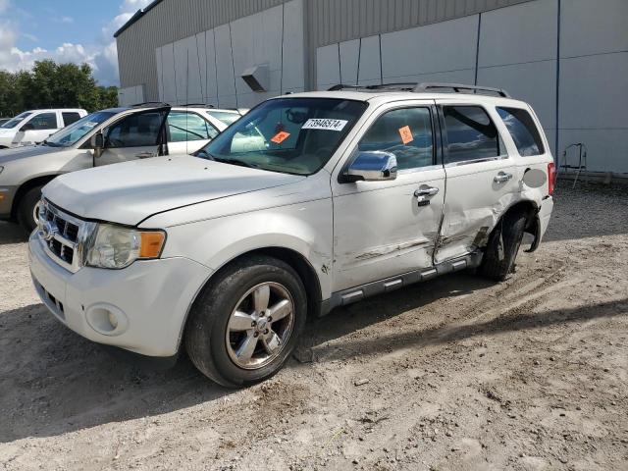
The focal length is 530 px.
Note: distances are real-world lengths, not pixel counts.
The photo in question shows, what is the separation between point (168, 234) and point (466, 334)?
2.51 meters

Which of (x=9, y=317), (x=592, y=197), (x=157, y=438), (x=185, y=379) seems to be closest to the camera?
(x=157, y=438)

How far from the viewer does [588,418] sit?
298 cm

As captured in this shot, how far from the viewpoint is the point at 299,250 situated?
326cm

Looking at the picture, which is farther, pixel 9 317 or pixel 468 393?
pixel 9 317

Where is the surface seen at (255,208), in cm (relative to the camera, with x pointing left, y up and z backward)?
(34, 16, -307)

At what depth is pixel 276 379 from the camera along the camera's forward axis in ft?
11.2

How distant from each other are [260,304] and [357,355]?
3.22 ft

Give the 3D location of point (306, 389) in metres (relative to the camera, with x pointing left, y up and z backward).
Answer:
(0.05, -0.96, -3.31)

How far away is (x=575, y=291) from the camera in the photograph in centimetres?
496

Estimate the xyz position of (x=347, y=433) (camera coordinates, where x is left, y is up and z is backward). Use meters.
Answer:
(-0.18, -1.07, -2.86)

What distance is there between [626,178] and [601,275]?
6.50 m

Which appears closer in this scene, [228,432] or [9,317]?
[228,432]

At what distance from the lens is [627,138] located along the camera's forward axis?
10.7m

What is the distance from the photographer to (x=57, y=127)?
15.9 metres

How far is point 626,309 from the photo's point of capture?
4.50m

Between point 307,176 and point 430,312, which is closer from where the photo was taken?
point 307,176

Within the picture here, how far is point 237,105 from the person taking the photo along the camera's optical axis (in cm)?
2269

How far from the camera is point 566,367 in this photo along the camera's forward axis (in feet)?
11.7

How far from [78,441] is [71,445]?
46 millimetres

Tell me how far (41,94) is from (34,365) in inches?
2363

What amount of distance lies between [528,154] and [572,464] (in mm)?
3166

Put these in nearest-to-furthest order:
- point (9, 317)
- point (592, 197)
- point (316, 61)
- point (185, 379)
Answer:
point (185, 379) → point (9, 317) → point (592, 197) → point (316, 61)
